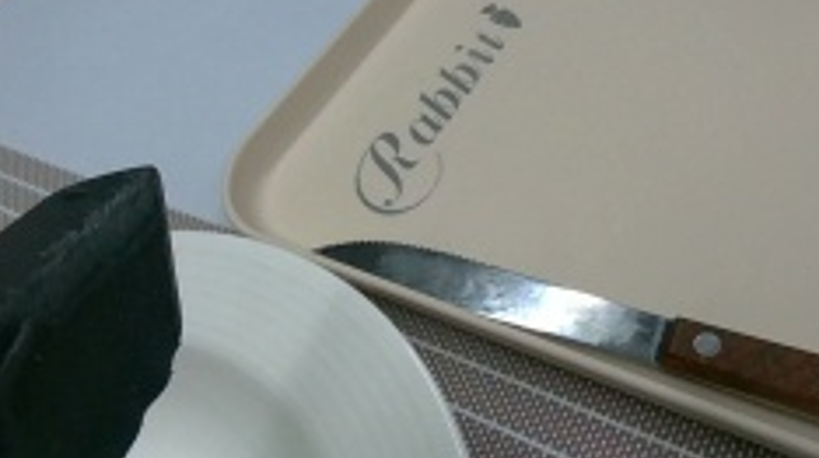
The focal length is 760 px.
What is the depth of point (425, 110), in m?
0.263
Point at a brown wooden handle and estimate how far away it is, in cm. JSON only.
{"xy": [782, 375], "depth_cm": 16.4}
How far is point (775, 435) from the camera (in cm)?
15.8
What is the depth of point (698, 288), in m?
0.193
